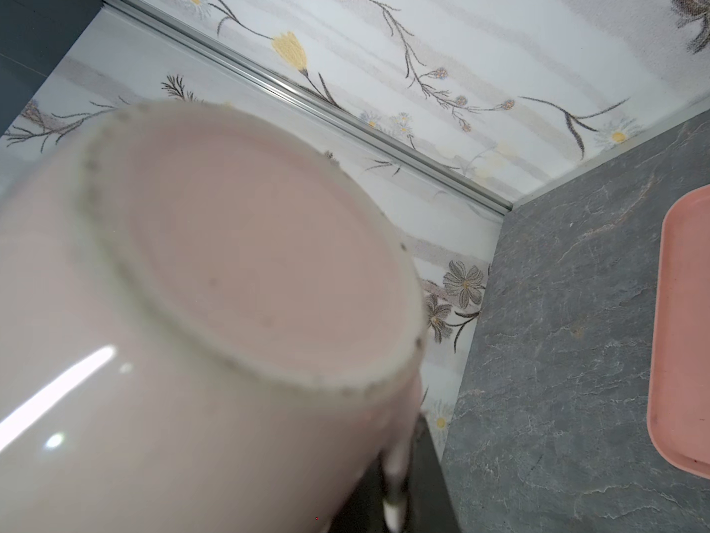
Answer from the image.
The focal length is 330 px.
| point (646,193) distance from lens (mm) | 399 |
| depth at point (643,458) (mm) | 308 |
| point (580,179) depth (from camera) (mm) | 537 |
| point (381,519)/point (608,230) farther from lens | point (608,230) |
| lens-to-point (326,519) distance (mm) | 76 |
